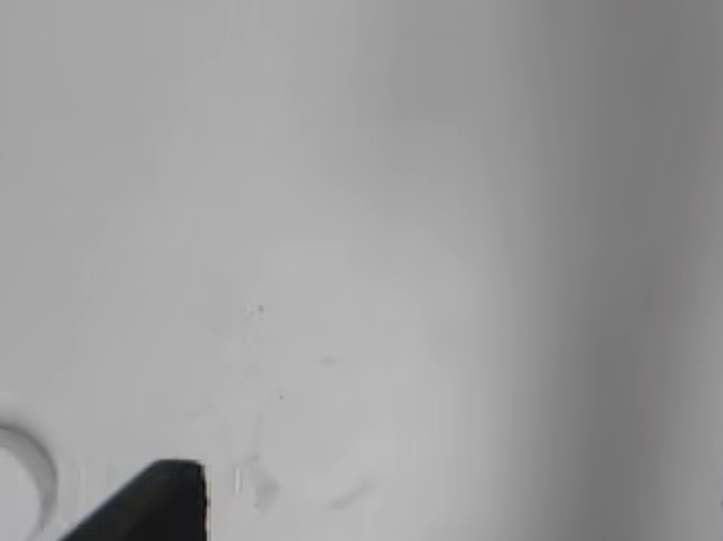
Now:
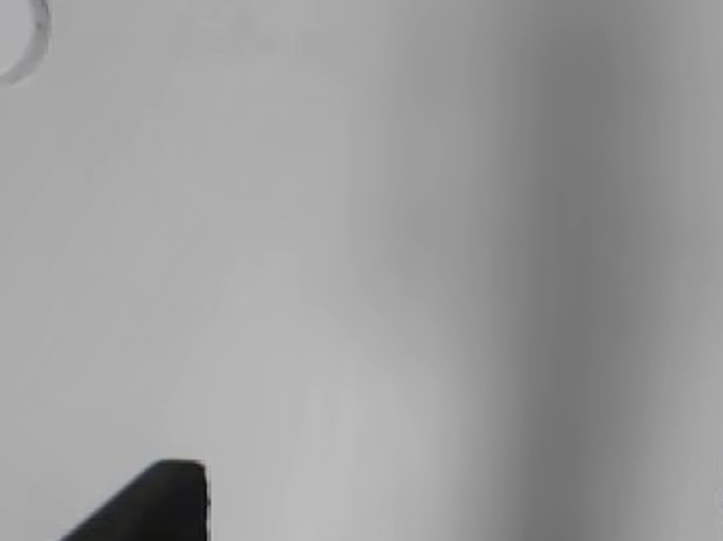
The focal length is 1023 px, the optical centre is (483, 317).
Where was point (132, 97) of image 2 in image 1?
out of view
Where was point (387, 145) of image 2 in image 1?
out of view
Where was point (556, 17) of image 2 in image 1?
[577, 512]
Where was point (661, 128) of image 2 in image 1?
out of view
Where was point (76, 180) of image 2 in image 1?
out of view
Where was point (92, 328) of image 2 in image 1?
out of view
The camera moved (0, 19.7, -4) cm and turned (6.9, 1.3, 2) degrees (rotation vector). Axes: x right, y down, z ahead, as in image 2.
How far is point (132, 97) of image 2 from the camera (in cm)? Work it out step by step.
In image 1: out of view, so can't triangulate
Depth by eye: about 34.7 cm
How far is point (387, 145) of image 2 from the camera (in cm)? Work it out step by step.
In image 1: out of view, so can't triangulate
Depth by eye: about 34.8 cm
